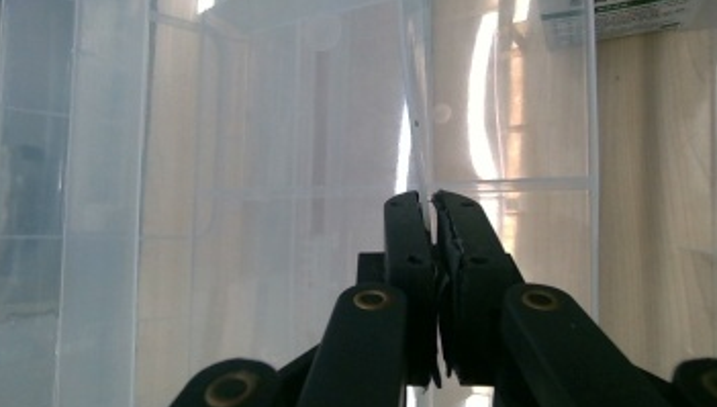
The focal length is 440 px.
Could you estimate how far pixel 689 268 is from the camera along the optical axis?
0.232 metres

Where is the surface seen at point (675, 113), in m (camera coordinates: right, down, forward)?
(0.178, -0.051, 0.238)

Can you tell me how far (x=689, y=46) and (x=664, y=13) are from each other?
0.034 meters

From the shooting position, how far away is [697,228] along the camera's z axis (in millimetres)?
230

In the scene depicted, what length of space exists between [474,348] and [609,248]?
0.702ft

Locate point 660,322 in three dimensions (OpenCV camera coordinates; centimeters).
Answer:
(16.9, 6.6, 23.7)

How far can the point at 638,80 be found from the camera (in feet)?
0.811

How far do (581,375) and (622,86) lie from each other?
0.821ft

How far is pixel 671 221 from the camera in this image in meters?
0.237

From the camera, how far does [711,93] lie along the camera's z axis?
22.9 centimetres

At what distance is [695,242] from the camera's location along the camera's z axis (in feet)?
0.757

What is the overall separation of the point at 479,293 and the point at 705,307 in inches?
8.91

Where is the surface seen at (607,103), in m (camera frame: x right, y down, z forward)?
(0.148, -0.060, 0.255)

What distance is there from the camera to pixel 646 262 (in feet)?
0.794

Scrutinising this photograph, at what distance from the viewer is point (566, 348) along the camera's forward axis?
0.060 m

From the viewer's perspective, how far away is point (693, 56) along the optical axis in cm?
23.4
